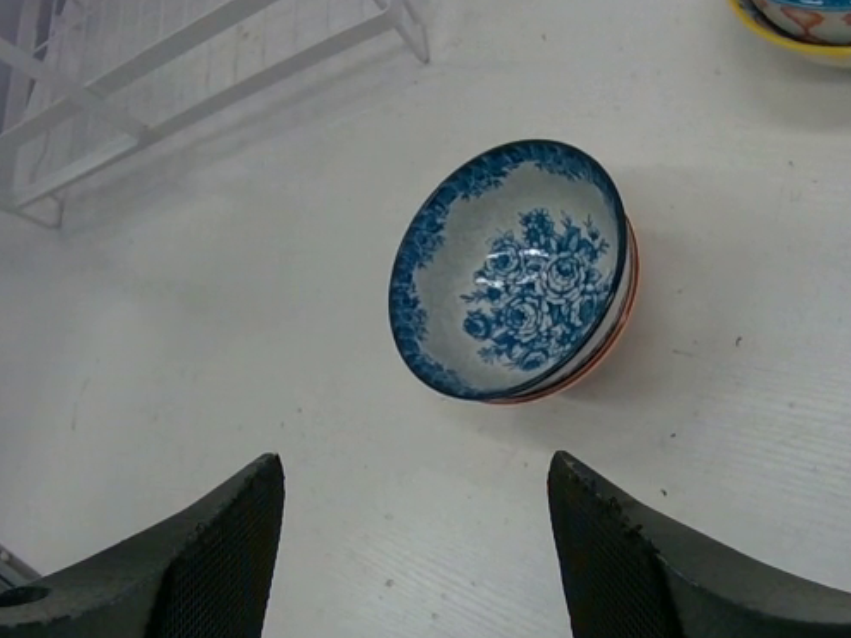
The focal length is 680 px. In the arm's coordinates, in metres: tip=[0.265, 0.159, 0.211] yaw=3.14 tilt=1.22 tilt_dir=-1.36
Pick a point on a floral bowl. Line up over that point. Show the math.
Floral bowl: pixel (815, 9)
Spot straight below the gripper: (634, 513)
Offset right in the picture: about 0.102 m
Offset up in the picture: about 0.179 m
Picture right, in the arm's axes = (cos(yaw), sin(yaw)) = (cos(3.14), sin(3.14)) = (-1.000, 0.002)
Picture up, in the arm's axes = (-sin(yaw), cos(yaw)) = (-0.002, -1.000)
Move = offset right * picture right + offset up * picture up = 0.102 * (-1.000, 0.002) + 0.179 * (-0.002, -1.000) = (-0.102, -0.179) m
New position = tip + move = (0.265, 0.159) + (-0.102, -0.179) = (0.163, -0.020) m
Distance to move = sqrt((-0.102)^2 + (-0.179)^2) = 0.206 m
Lined up before moving (within 0.02 m)? 0.206 >= 0.02, so no
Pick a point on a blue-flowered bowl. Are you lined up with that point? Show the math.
Blue-flowered bowl: pixel (509, 262)
Spot straight below the gripper: (634, 513)
Offset right in the picture: about -0.042 m
Offset up in the picture: about 0.122 m
Picture right, in the arm's axes = (cos(yaw), sin(yaw)) = (cos(3.14), sin(3.14)) = (-1.000, 0.002)
Picture up, in the arm's axes = (-sin(yaw), cos(yaw)) = (-0.002, -1.000)
Move = offset right * picture right + offset up * picture up = -0.042 * (-1.000, 0.002) + 0.122 * (-0.002, -1.000) = (0.042, -0.122) m
New position = tip + move = (0.265, 0.159) + (0.042, -0.122) = (0.307, 0.037) m
Distance to move = sqrt(0.042^2 + (-0.122)^2) = 0.129 m
Lined up (within 0.02 m)? 0.129 >= 0.02, so no
